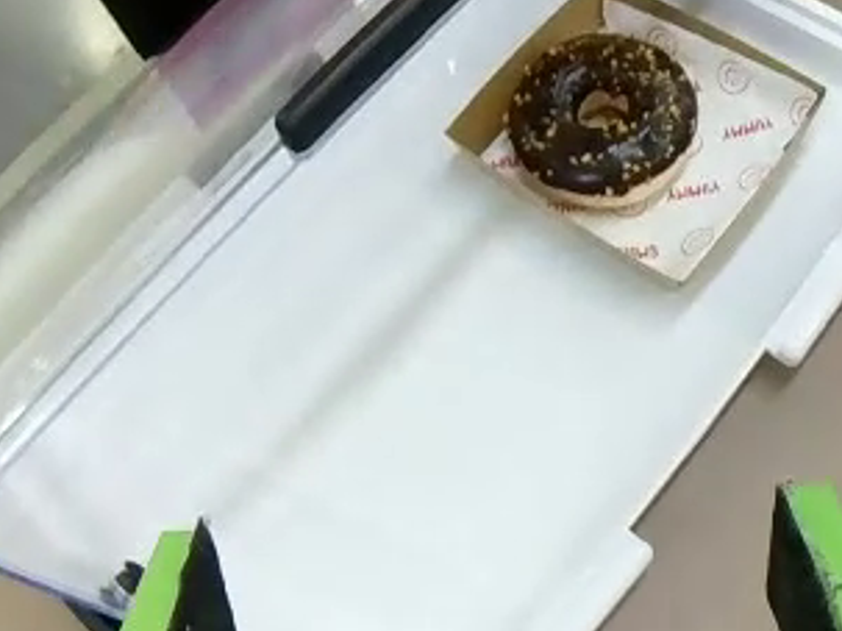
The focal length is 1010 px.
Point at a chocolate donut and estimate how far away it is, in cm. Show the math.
Location: (601, 112)
Edge pixels: (507, 120), (696, 120)
Span in pixels = 696 - 507 = 189 px
True span ~ 9.1 cm
Distance = focal length * true span / span in pixels = 1010 * 9.1 / 189 = 48.6 cm
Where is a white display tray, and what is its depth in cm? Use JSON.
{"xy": [423, 404], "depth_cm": 45.6}
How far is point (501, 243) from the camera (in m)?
0.49
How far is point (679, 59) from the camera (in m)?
0.51
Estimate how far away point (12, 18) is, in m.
2.02
